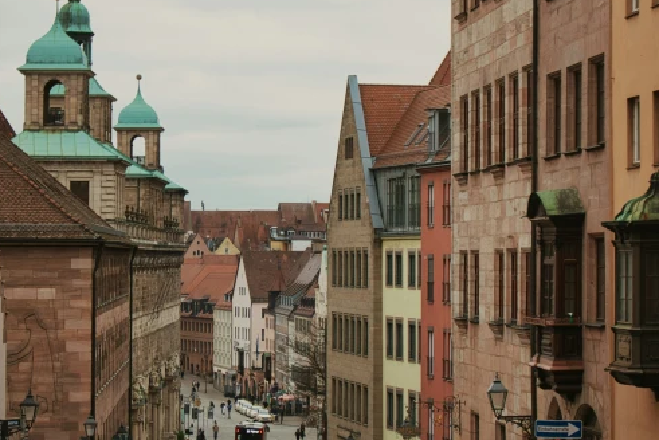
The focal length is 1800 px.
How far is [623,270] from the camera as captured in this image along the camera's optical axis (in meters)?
31.7

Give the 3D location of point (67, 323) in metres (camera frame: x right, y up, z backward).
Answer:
(-8.94, -3.55, -61.61)

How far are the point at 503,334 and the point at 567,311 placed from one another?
22.5ft

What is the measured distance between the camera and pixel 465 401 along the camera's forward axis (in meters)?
48.3

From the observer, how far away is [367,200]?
76384 mm

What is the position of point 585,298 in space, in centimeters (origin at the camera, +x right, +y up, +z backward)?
(515, -158, -3632)

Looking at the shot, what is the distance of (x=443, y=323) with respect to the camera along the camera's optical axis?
65109mm

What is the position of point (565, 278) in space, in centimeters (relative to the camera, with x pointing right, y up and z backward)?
(484, -120, -3704)

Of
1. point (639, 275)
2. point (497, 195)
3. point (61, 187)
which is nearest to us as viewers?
point (639, 275)

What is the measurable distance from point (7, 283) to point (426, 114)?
20631 millimetres

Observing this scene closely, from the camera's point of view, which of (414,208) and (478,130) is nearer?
(478,130)

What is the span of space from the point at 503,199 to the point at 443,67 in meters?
36.5

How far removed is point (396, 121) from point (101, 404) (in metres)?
18.5

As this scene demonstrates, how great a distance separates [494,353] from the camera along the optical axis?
147 feet

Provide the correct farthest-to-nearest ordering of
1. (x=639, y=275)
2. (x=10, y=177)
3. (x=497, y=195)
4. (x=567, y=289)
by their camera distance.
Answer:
(x=10, y=177) → (x=497, y=195) → (x=567, y=289) → (x=639, y=275)

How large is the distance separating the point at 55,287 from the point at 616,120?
31279mm

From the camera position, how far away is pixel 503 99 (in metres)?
43.4

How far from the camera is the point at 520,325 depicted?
41.4 meters

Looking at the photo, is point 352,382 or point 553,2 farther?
point 352,382

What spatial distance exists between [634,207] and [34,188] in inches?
1336

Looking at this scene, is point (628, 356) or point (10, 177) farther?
point (10, 177)

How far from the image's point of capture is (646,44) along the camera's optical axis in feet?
105

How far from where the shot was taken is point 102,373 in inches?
2735
